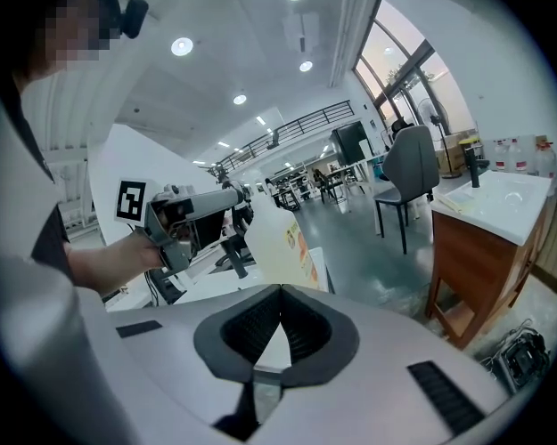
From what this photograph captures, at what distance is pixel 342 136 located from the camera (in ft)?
4.451

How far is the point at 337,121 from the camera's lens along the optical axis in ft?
15.216

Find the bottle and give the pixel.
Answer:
(282, 245)

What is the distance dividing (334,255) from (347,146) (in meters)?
1.284

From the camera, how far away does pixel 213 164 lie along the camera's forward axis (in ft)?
22.943

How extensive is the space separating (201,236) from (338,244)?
1482 millimetres

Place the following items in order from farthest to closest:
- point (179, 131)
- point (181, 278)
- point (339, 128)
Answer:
point (179, 131), point (339, 128), point (181, 278)

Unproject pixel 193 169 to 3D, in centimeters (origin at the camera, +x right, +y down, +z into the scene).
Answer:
(-255.0, -157.9, 351.1)

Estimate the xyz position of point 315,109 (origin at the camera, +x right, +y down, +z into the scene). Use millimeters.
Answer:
(1696, -5309, 5030)

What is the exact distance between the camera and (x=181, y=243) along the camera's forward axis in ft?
0.580

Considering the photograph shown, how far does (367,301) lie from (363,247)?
608mm

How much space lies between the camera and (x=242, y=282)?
52.1 centimetres

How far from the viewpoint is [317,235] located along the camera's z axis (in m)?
1.927

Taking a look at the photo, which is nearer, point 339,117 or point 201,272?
point 201,272

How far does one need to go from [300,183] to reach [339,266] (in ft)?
17.356

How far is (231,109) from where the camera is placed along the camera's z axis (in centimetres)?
489.3

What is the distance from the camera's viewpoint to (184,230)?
186 millimetres

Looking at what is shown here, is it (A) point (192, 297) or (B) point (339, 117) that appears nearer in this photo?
(A) point (192, 297)
